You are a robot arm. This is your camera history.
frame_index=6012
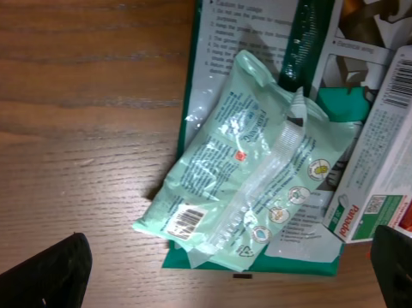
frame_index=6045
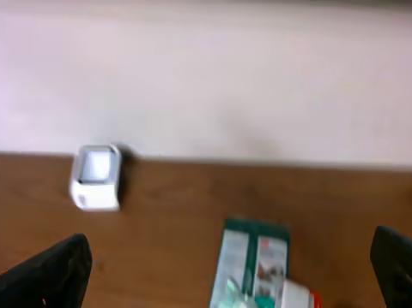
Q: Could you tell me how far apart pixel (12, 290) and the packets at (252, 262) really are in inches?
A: 20.2
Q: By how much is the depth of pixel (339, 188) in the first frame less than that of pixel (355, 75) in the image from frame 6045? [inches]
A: 13.0
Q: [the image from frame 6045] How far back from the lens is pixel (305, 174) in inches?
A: 26.9
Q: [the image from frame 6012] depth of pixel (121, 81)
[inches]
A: 6.8
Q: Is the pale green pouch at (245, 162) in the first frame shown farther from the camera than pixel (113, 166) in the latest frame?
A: No.
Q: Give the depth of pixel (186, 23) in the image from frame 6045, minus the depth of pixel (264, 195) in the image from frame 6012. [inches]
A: 11.7
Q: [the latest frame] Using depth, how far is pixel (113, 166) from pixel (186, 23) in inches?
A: 12.8
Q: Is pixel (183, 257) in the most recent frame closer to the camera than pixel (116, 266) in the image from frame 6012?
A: No.
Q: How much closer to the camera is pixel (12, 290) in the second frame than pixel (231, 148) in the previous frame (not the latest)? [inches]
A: 3.4
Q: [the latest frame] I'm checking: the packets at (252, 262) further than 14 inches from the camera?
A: Yes.
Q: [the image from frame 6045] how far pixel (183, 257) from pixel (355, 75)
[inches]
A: 19.0
